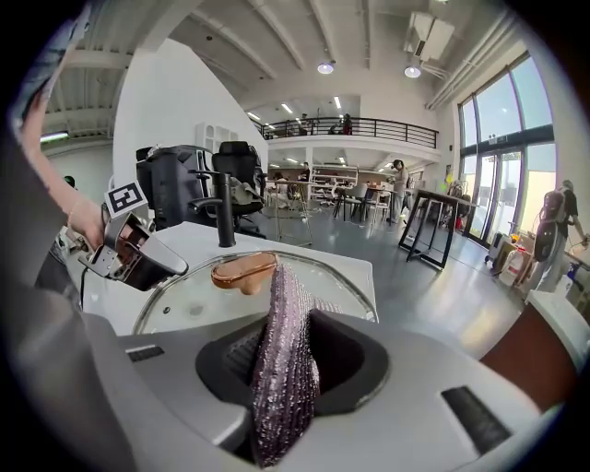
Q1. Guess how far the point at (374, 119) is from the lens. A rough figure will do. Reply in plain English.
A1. The point at (374, 119) has a depth from the camera of 4.0 m.

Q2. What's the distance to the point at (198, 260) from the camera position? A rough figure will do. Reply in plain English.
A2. The camera's distance to the point at (198, 260) comes out to 0.3 m.

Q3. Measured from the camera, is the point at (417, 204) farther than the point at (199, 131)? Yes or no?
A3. no

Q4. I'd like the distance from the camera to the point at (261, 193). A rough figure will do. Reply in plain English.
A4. Relative to the camera, the point at (261, 193) sits at a depth of 1.4 m.

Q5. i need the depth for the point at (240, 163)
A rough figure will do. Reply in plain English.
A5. As far as I can tell, the point at (240, 163) is 1.4 m from the camera.

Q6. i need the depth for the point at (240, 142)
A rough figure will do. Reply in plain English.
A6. The photo places the point at (240, 142) at a depth of 1.4 m.

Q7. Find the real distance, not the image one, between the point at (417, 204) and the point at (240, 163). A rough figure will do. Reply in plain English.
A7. The direct distance between the point at (417, 204) and the point at (240, 163) works out to 2.2 m.

